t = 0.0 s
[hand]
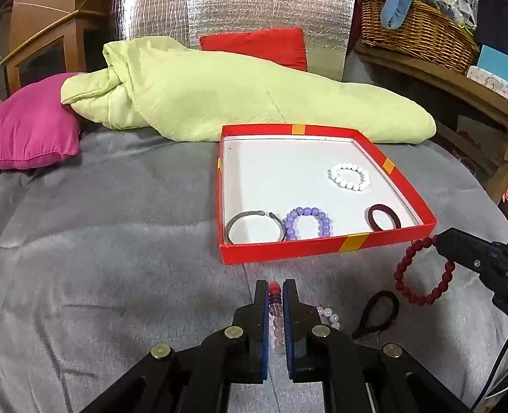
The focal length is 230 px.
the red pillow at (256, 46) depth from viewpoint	0.753 m
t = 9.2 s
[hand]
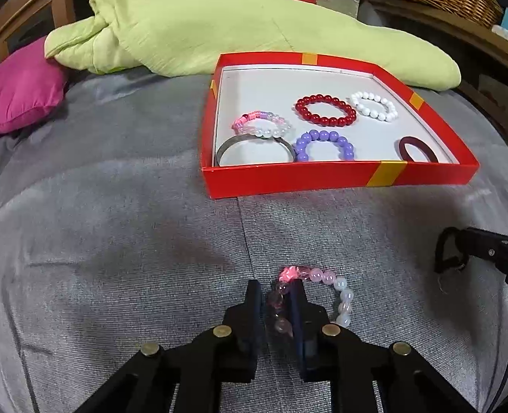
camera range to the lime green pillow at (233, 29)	0.290 m
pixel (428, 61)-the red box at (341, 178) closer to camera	The red box at (341, 178)
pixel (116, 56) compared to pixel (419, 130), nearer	Pixel (419, 130)
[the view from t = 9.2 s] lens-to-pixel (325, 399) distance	0.085 m
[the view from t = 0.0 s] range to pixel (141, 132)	0.428 m
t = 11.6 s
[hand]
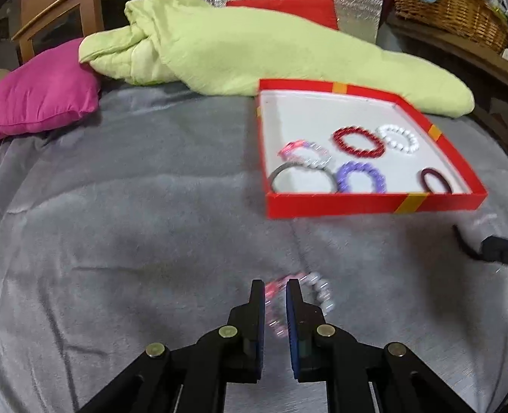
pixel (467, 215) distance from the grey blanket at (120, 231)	0.368 m
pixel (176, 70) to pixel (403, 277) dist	0.410 m
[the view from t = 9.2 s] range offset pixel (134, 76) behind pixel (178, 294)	0.218 m
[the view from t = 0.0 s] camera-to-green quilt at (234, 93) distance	0.389 m
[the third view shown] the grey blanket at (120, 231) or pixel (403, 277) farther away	The grey blanket at (120, 231)
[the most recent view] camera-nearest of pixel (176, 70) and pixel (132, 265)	Pixel (132, 265)
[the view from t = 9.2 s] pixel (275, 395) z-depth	0.089 m
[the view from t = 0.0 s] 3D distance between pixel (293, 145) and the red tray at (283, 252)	0.238 m
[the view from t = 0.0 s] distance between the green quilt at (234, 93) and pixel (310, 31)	0.715 m
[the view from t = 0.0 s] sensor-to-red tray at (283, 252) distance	0.219 m
